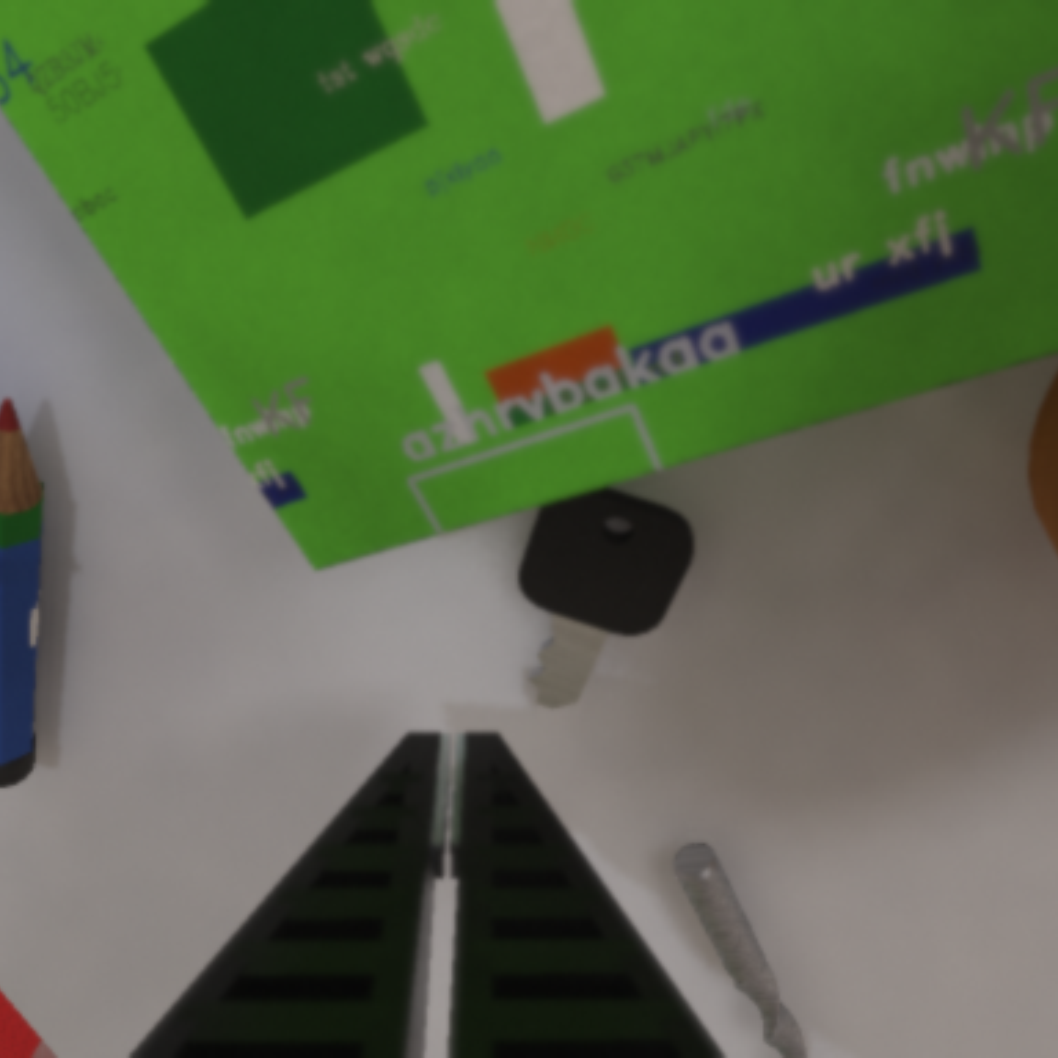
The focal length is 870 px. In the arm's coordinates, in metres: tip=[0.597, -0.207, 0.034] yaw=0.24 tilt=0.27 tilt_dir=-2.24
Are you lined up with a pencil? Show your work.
Pencil: pixel (4, 602)
Where the gripper would land: (500, 603)
Error right in the image ≈ -0.075 m
Error up in the image ≈ -0.005 m
Image right, in the arm's axes = (cos(yaw), sin(yaw)) = (cos(0.24), sin(0.24)) = (0.971, 0.238)
Image up, in the arm's axes = (-sin(yaw), cos(yaw)) = (-0.238, 0.971)
Move = error right × image right + error up × image up = -0.075 × (0.971, 0.238) + (-0.005) × (-0.238, 0.971) = (-0.072, -0.023) m
Goal = tip + move = (0.597, -0.207) + (-0.072, -0.023) = (0.525, -0.230) m
Distance to move = √((-0.072)² + (-0.023)²) = 0.076 m
Lined up (within 0.02 m)? 0.076 ≥ 0.02, so no
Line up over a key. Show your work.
Key: pixel (599, 579)
Where the gripper would land: (500, 603)
Error right in the image ≈ 0.015 m
Error up in the image ≈ 0.009 m
Image right, in the arm's axes = (cos(yaw), sin(yaw)) = (cos(0.24), sin(0.24)) = (0.971, 0.238)
Image up, in the arm's axes = (-sin(yaw), cos(yaw)) = (-0.238, 0.971)
Move = error right × image right + error up × image up = 0.015 × (0.971, 0.238) + 0.009 × (-0.238, 0.971) = (0.012, 0.012) m
Goal = tip + move = (0.597, -0.207) + (0.012, 0.012) = (0.609, -0.195) m
Distance to move = √(0.012² + 0.012²) = 0.017 m
Lined up already (within 0.02 m)? 0.017 < 0.02, so yes
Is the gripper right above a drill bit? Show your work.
Drill bit: pixel (737, 943)
Where the gripper would land: (500, 603)
Error right in the image ≈ 0.043 m
Error up in the image ≈ -0.062 m
Image right, in the arm's axes = (cos(yaw), sin(yaw)) = (cos(0.24), sin(0.24)) = (0.971, 0.238)
Image up, in the arm's axes = (-sin(yaw), cos(yaw)) = (-0.238, 0.971)
Move = error right × image right + error up × image up = 0.043 × (0.971, 0.238) + (-0.062) × (-0.238, 0.971) = (0.057, -0.050) m
Goal = tip + move = (0.597, -0.207) + (0.057, -0.050) = (0.654, -0.257) m
Distance to move = √(0.057² + (-0.050)²) = 0.076 m
Lined up (within 0.02 m)? 0.076 ≥ 0.02, so no
